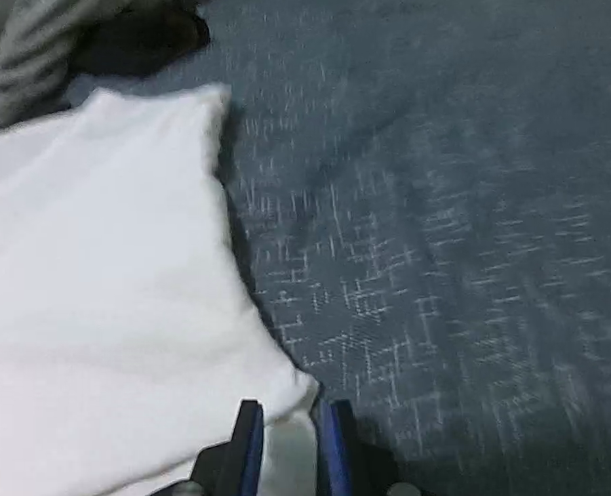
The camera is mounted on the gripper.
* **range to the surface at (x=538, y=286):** 15.5 centimeters
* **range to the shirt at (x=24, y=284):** 19.1 centimeters
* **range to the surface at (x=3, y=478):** 12.4 centimeters
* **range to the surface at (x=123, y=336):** 15.9 centimeters
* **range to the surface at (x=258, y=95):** 28.6 centimeters
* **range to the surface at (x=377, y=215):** 19.3 centimeters
